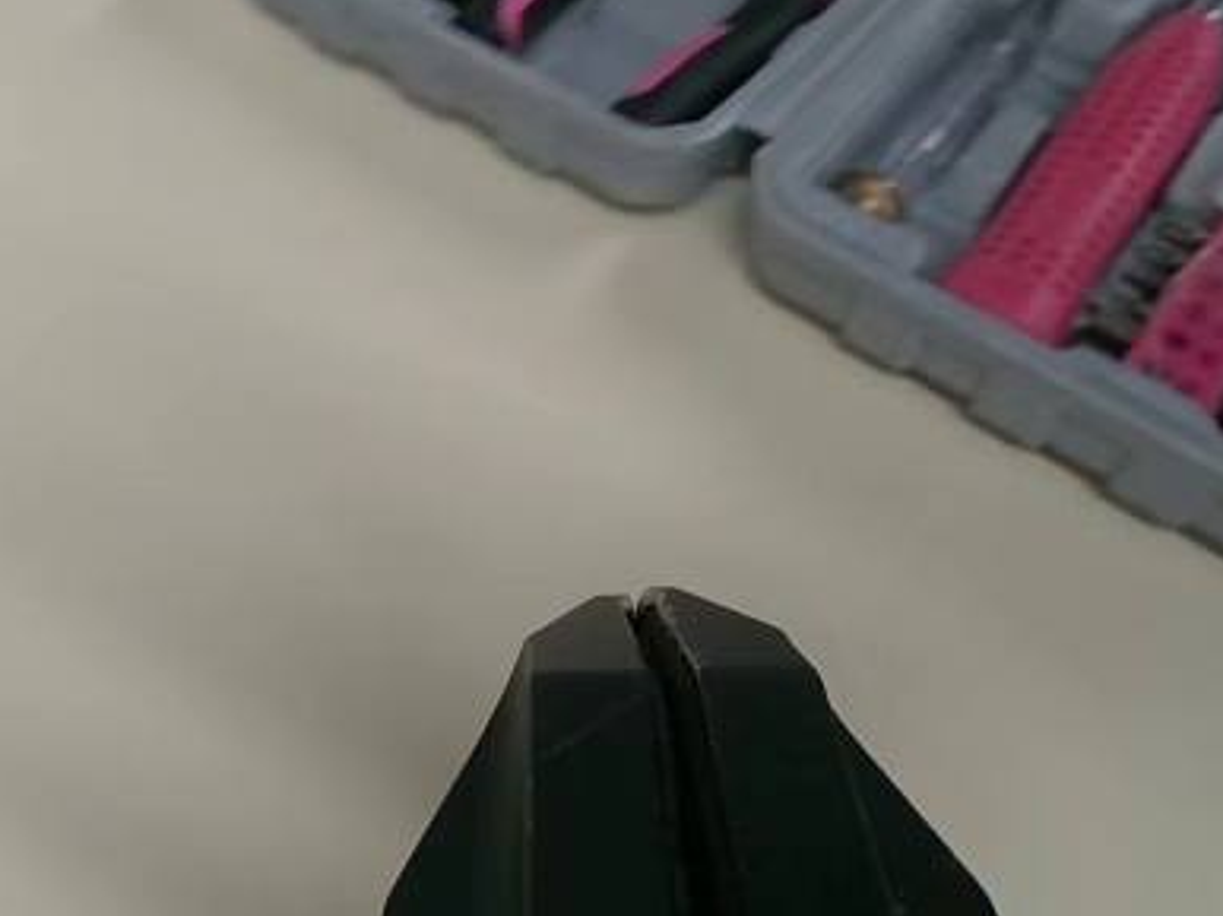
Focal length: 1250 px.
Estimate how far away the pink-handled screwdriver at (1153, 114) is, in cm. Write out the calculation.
Physical size: about 2.1 cm
Edges: (1101, 75), (1192, 144)
Size in pixels = sqrt((1192 - 1101)^2 + (144 - 75)^2) = 114 px
Depth = focal length * physical size / size in pixels = 1250 * 2.1 / 114 = 23.0 cm
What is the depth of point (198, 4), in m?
0.26
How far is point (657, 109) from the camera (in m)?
0.23
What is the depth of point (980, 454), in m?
0.21
